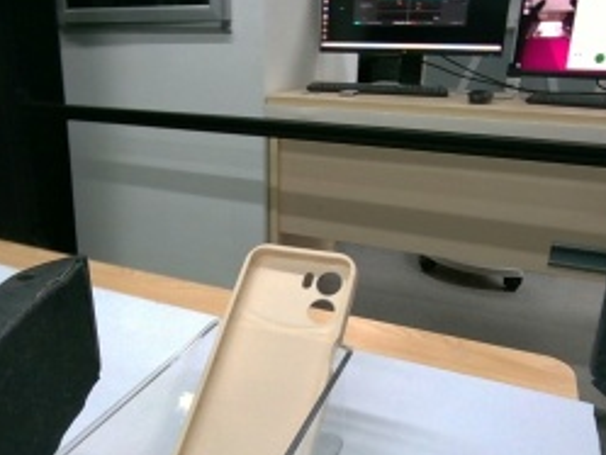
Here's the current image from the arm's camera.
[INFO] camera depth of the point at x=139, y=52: 1.64 m
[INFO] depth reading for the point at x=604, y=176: 1.28 m
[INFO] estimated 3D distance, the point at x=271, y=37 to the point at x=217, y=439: 1.37 m
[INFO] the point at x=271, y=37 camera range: 1.51 m
